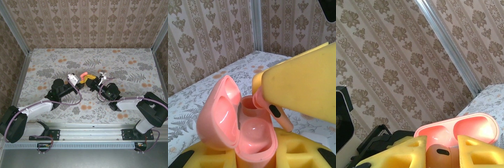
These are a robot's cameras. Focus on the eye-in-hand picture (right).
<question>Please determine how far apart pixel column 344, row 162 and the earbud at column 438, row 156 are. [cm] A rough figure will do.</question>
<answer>10 centimeters</answer>
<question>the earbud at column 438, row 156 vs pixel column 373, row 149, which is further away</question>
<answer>pixel column 373, row 149</answer>
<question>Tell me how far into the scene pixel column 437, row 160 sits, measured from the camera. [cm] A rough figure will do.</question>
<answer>8 centimeters</answer>
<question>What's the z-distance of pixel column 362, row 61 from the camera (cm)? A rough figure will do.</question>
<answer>66 centimeters</answer>
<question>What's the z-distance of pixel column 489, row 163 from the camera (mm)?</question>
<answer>70 millimeters</answer>
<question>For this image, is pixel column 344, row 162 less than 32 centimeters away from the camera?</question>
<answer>yes</answer>
